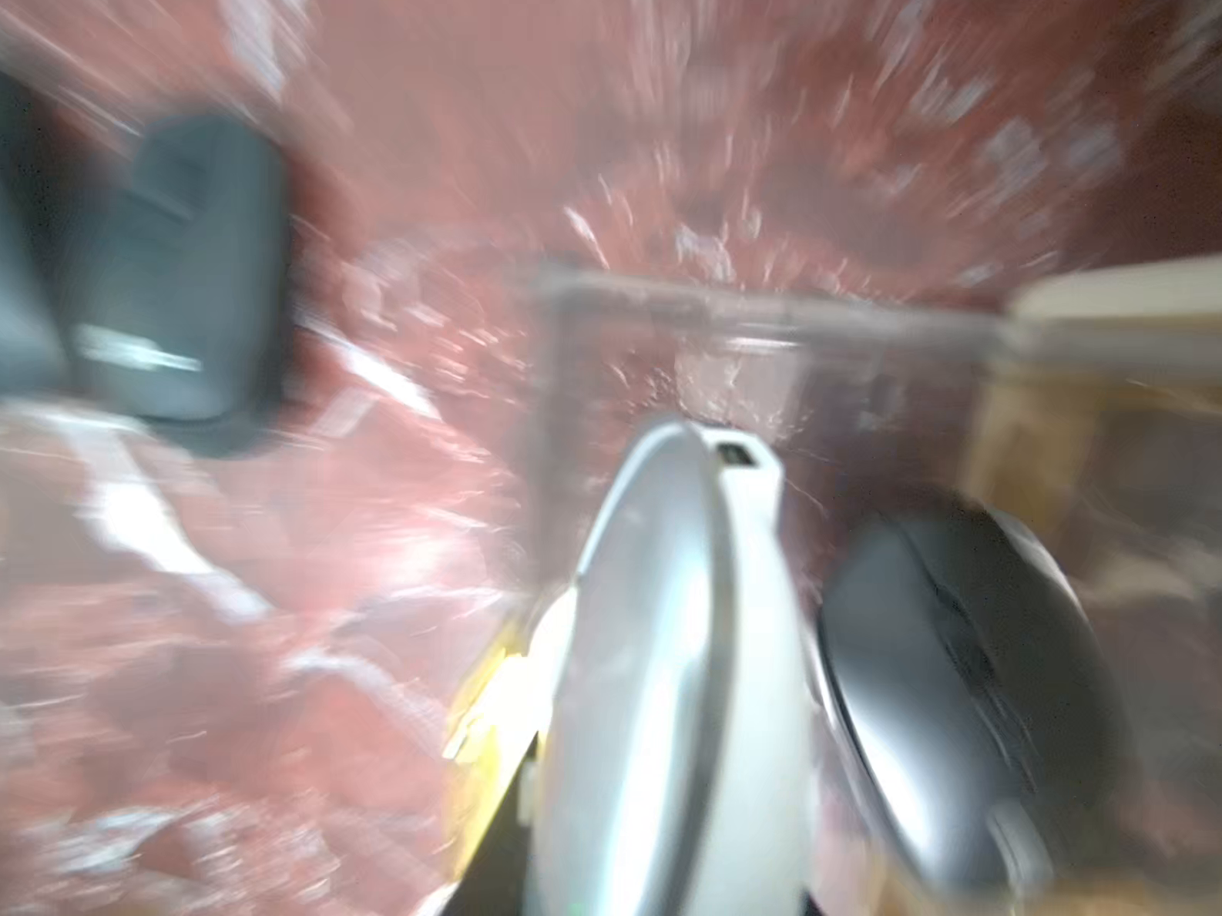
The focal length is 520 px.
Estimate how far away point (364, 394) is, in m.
0.183
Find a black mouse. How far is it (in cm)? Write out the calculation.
Location: (181, 323)
Edge pixels: (86, 263), (288, 297)
Apparent span = sqrt((288 - 86)^2 + (297 - 263)^2) = 205 px
Physical span ≈ 6.2 cm
Distance from the camera = focal length * physical span / apparent span = 520 * 6.2 / 205 = 15.7 cm
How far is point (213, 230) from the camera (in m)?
0.152
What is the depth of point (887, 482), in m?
0.175
